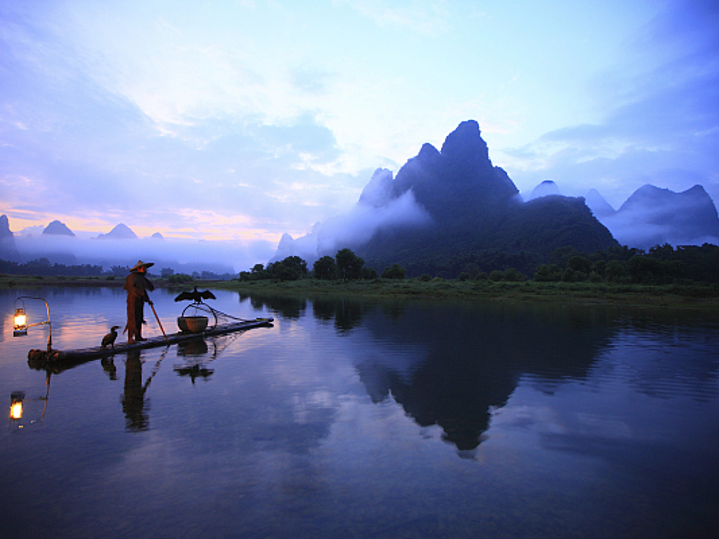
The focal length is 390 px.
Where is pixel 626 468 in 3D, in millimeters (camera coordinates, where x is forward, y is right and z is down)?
(5957, 3979, 2981)

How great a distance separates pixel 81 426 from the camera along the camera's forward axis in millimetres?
6748

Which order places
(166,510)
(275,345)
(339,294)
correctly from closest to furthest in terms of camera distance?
(166,510) < (275,345) < (339,294)

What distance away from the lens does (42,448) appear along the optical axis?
19.1 ft

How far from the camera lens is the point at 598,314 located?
3152 centimetres

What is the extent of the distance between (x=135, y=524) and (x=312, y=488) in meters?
2.03

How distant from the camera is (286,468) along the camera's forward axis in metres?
5.53

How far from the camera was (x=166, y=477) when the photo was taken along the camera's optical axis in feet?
16.8

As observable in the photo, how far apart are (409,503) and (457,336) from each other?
14783 millimetres

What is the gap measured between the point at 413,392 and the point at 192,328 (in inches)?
453

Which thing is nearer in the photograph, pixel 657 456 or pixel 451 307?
pixel 657 456

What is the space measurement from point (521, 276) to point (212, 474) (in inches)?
3052

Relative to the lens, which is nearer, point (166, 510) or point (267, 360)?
point (166, 510)

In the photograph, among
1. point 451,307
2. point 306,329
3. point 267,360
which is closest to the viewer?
point 267,360

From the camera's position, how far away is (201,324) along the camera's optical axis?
17.3 m

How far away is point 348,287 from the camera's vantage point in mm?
67969

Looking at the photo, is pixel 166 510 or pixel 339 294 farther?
pixel 339 294

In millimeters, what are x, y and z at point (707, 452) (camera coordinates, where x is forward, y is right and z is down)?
(6648, 5745, 3034)

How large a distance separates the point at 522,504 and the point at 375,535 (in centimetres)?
196

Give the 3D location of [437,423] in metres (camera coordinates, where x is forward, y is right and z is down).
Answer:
(7.50, 1.49, 2.97)

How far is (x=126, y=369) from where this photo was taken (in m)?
11.0

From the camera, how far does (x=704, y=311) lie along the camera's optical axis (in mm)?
34921

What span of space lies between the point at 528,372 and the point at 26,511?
457 inches
